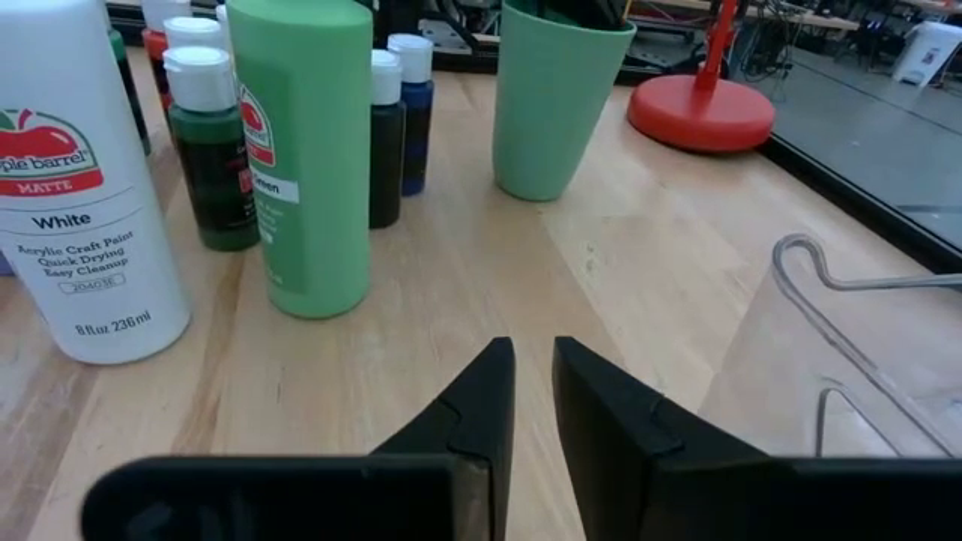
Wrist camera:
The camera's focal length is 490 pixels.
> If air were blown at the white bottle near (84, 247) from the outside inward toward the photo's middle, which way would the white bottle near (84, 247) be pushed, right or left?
Right
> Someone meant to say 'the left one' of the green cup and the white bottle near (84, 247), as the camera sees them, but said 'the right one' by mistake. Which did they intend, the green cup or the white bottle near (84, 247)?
The white bottle
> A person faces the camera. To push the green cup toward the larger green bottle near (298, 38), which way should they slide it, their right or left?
Right
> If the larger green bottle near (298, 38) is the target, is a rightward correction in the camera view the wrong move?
Yes
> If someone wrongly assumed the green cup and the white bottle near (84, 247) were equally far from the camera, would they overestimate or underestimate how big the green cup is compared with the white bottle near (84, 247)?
Underestimate
